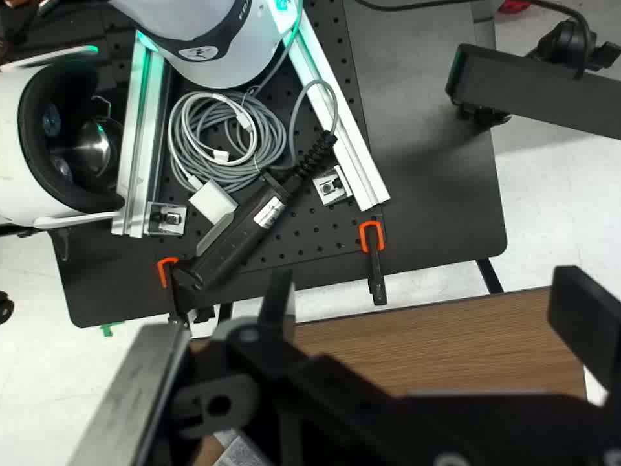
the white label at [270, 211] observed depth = 0.595 m
